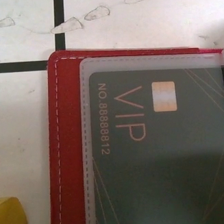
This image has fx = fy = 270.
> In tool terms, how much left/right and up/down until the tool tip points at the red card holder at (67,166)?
3 centimeters left and 1 centimeter up should do it.
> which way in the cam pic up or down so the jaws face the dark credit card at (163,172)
Up, in the image.
